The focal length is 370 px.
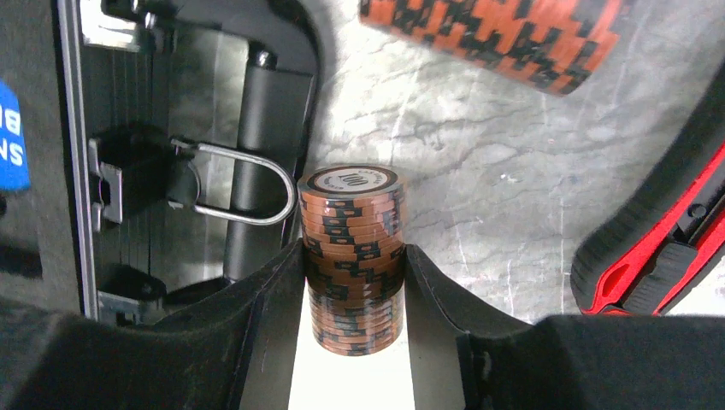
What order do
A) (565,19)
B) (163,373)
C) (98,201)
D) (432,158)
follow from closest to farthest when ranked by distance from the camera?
(163,373)
(565,19)
(98,201)
(432,158)

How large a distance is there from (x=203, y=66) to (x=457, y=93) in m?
0.100

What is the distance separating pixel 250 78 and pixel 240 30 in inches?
0.61

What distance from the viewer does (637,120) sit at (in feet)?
0.444

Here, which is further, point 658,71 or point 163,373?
point 658,71

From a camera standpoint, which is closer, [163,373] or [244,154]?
[163,373]

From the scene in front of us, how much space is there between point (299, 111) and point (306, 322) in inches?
4.44

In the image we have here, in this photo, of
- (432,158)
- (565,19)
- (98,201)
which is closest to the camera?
(565,19)

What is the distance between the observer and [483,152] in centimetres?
14.7

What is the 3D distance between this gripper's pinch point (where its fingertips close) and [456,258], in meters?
0.049

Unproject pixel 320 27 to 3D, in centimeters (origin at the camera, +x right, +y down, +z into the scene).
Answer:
(-1.8, -6.4, 13.5)

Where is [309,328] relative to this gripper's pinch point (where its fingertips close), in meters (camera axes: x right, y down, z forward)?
(-0.025, 0.047, 0.045)

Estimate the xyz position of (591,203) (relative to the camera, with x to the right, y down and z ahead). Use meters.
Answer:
(0.090, 0.000, 0.150)

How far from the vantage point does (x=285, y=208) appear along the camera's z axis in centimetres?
14.1

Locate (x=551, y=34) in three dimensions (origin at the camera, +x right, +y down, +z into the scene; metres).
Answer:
(0.047, -0.043, 0.094)

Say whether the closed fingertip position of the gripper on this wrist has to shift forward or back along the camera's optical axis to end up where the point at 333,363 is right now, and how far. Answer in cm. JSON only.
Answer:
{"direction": "forward", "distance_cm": 5.3}

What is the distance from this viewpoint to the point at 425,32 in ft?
0.340

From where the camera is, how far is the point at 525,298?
0.171 meters

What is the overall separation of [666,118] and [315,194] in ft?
0.425

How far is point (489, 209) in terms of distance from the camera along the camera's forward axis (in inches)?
6.13

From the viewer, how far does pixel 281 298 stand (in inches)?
4.18

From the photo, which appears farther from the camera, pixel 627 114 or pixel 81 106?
pixel 627 114

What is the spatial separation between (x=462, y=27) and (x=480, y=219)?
8.3 centimetres

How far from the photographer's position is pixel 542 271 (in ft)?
0.540

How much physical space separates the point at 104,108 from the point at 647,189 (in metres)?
0.188

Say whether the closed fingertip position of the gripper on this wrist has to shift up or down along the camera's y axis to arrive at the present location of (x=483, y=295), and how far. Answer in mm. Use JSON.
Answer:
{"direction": "down", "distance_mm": 25}

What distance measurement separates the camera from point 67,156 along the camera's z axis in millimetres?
109
